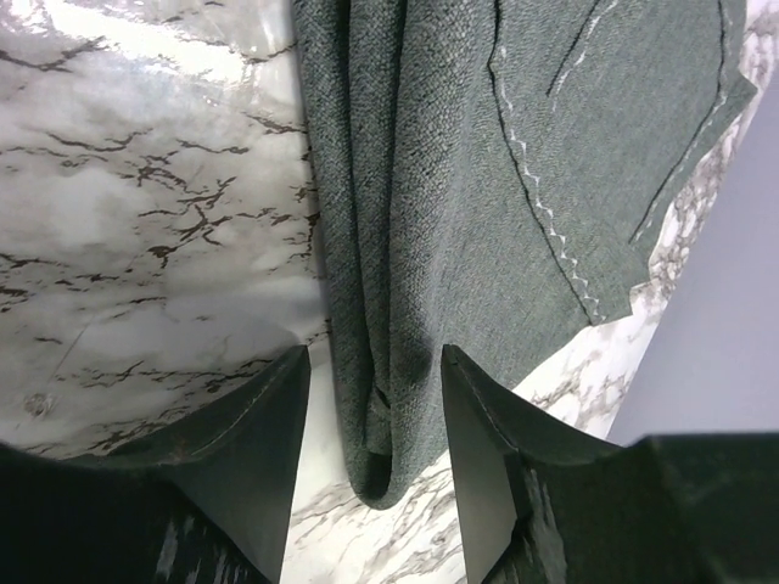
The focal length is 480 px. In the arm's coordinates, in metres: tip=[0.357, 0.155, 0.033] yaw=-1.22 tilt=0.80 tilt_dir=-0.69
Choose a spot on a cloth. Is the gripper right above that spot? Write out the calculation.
Cloth: pixel (506, 146)
Where the gripper would land: (373, 357)
Offset right in the picture ≈ 0.069 m
Offset up in the picture ≈ 0.054 m
Picture right, in the arm's axes = (cos(yaw), sin(yaw)) = (cos(-1.22), sin(-1.22)) = (0.344, -0.939)
Picture up, in the arm's axes = (-sin(yaw), cos(yaw)) = (0.939, 0.344)
Move = offset right * picture right + offset up * picture up = 0.069 * (0.344, -0.939) + 0.054 * (0.939, 0.344) = (0.074, -0.046) m
Target = tip + move = (0.357, 0.155) + (0.074, -0.046) = (0.431, 0.109) m
Distance to move = sqrt(0.074^2 + (-0.046)^2) = 0.087 m
Lined up (within 0.02 m)? 0.087 >= 0.02, so no
